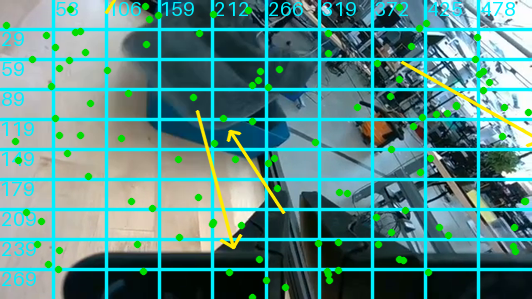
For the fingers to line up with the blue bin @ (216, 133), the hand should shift 7.4 cm left.
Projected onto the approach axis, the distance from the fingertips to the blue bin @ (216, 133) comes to 22.5 cm.
